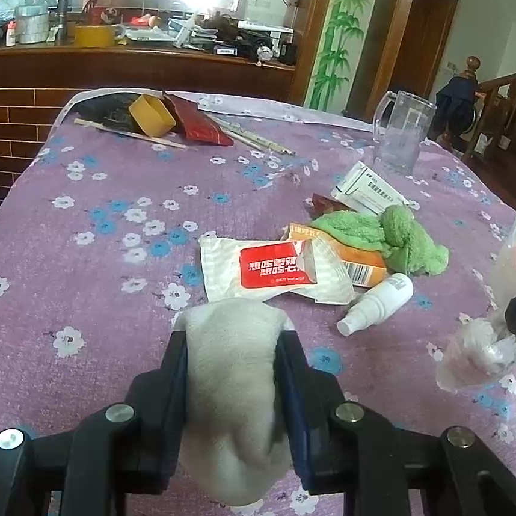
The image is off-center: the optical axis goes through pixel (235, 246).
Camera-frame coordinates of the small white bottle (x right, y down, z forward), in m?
(0.119, 0.048, 0.292)
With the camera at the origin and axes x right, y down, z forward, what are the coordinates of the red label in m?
(0.032, 0.020, 0.299)
